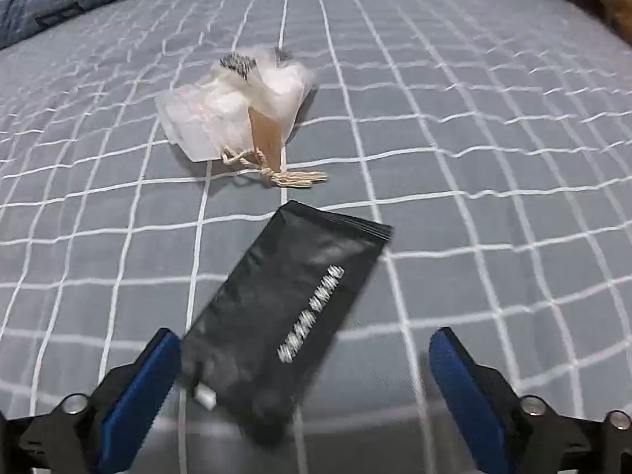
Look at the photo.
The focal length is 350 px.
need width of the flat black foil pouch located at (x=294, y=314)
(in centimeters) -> about 5.8 centimeters
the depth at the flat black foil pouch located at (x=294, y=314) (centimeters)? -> about 15.1 centimeters
